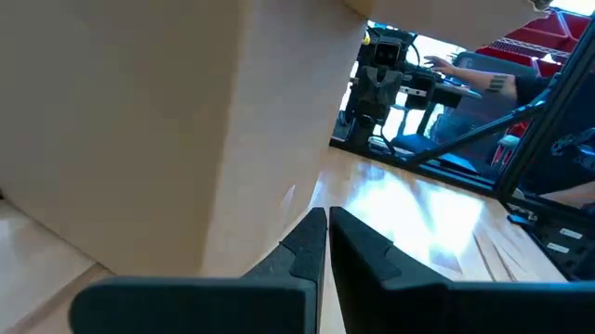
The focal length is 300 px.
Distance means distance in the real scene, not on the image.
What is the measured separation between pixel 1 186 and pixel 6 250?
7.2 centimetres

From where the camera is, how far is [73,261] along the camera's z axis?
24.9cm

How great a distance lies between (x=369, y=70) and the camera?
21.18 inches

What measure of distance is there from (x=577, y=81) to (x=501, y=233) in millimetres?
388

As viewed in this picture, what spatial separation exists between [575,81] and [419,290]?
2.729ft

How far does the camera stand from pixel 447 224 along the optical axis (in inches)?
19.43

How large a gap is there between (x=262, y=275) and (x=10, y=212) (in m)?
0.35

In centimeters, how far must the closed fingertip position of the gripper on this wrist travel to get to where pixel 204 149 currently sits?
8.7

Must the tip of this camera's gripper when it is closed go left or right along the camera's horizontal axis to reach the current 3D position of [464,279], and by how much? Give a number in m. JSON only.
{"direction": "right", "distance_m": 0.195}

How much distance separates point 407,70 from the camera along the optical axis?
54.6 centimetres

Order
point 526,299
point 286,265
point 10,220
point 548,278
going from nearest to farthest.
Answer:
point 526,299 < point 286,265 < point 10,220 < point 548,278

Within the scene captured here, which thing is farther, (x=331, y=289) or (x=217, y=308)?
(x=331, y=289)

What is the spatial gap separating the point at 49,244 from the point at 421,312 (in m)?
0.32

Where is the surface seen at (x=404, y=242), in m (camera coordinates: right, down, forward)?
(0.144, 0.099, 0.412)

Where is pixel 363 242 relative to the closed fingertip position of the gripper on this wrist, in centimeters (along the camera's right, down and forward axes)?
(0.6, -0.1, -3.5)

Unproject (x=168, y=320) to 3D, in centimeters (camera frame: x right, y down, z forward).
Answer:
(-1.6, 1.8, 3.6)

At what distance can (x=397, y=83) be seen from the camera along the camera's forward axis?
53.3 cm

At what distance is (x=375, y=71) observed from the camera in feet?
1.77

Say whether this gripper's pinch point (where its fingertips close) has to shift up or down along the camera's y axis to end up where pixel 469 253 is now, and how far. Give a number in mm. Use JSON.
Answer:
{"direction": "down", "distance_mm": 101}

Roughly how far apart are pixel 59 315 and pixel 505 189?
32.40 inches

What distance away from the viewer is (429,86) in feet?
1.75

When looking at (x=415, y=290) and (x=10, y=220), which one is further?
(x=10, y=220)

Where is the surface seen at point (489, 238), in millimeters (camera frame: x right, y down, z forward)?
(306, 111, 482)

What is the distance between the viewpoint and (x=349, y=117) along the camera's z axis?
72.2 cm

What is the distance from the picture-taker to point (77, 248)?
261mm

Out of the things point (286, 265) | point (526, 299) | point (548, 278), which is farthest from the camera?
point (548, 278)

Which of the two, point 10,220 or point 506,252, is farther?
point 506,252
